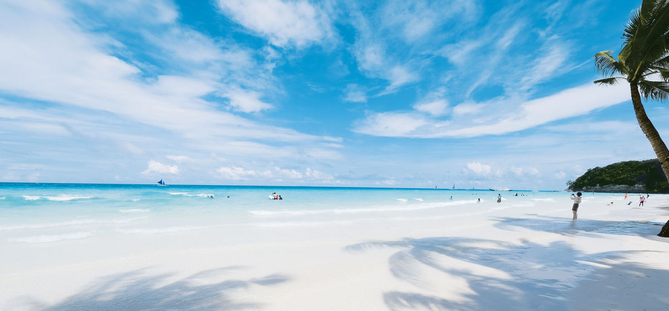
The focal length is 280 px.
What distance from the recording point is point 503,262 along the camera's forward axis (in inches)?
269

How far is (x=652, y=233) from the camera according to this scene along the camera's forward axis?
35.0ft

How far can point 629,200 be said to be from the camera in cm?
4658

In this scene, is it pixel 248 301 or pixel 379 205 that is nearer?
pixel 248 301

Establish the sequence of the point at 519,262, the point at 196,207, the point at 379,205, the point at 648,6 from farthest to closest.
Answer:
1. the point at 379,205
2. the point at 196,207
3. the point at 648,6
4. the point at 519,262

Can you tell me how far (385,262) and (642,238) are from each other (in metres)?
10.5

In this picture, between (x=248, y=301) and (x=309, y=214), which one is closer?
(x=248, y=301)

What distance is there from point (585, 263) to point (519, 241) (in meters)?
3.33

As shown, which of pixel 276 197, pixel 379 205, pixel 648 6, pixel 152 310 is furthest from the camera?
pixel 276 197

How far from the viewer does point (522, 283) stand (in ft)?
16.9

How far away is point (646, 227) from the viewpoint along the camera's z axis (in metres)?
12.9

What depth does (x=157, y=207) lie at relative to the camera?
25.0 m

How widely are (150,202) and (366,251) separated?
31472 mm

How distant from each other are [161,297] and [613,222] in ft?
73.0

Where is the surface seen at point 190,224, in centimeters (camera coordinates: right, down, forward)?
(-719, 351, 1436)

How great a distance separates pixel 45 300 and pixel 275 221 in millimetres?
10882

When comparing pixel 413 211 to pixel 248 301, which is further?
pixel 413 211

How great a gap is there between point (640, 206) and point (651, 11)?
115 ft

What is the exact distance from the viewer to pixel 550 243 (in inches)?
361

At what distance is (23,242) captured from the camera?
10056mm

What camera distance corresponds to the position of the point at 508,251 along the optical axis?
8.03 metres

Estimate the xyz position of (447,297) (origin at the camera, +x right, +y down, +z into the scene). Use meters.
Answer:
(1.98, 2.46, 4.62)

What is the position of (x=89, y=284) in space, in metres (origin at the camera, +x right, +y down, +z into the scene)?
(-4.99, 2.65, 5.94)
